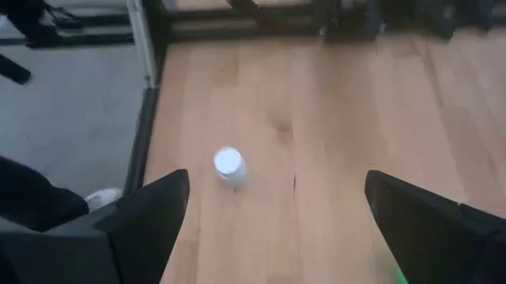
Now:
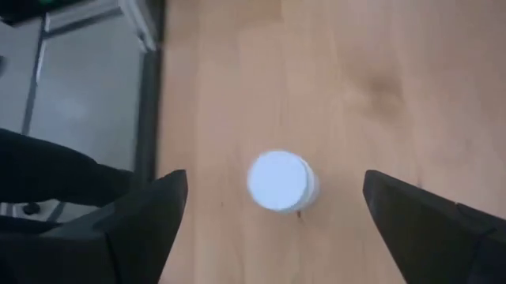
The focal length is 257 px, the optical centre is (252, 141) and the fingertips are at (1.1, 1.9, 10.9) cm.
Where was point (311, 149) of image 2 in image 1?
[246, 153]
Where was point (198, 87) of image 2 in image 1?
[182, 115]
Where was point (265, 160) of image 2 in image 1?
[224, 153]
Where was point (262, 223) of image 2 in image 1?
[214, 194]
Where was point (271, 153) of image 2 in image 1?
[228, 148]
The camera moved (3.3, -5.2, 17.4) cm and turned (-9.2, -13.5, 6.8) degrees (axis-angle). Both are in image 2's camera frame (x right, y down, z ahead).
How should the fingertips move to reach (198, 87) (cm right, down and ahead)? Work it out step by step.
Match in image 1: (182, 115)
Lens distortion: small
Corrected for the turn = (182, 115) rotated by (9.2, 13.5, -6.8) degrees = (238, 79)
Shift in x = 238 − 198 = 40 px
Pixels from centre = 238 − 252 = -14 px
Depth = (focal length × move right − pixels from centre × move ahead) / shift = (257 × 3.3 − (-14) × 17.4) / 40 = (848.1 − (-243.6)) / 40 = 1091.7 / 40 = 27.3 cm
Right of the camera = (x − centre x) × depth / focal length = (198 − 252) × 27.3 / 257 = -5.7 cm
Down from the camera = (y − centre y) × depth / focal length = (87 − 141) × 27.3 / 257 = -5.7 cm
From the fingertips = (right, down, depth) − fingertips = (-5.7, -5.7, 27.3) − (1.1, 1.9, 10.9) = (-6.8, -7.6, 16.4) cm
Between the fingers? no
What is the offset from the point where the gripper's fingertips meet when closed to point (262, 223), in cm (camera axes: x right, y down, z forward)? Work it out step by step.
Match in image 1: (214, 194)
Lens distortion: small
Corrected for the turn = (214, 194) rotated by (9.2, 13.5, -6.8) degrees = (279, 152)
Shift in y = 152 − 223 = -71 px
Pixels from centre = 152 − 141 = 11 px
Depth = (focal length × move down − pixels from centre × move ahead) / shift = (257 × (-5.2) − 11 × 17.4) / (-71) = (-1336.4 − 191.4) / (-71) = -1527.8 / (-71) = 21.5 cm
Right of the camera = (x − centre x) × depth / focal length = (262 − 252) × 21.5 / 257 = 0.8 cm
Down from the camera = (y − centre y) × depth / focal length = (223 − 141) × 21.5 / 257 = 6.9 cm
From the fingertips = (right, down, depth) − fingertips = (0.8, 6.9, 21.5) − (1.1, 1.9, 10.9) = (-0.3, 5.0, 10.6) cm
Between the fingers? no
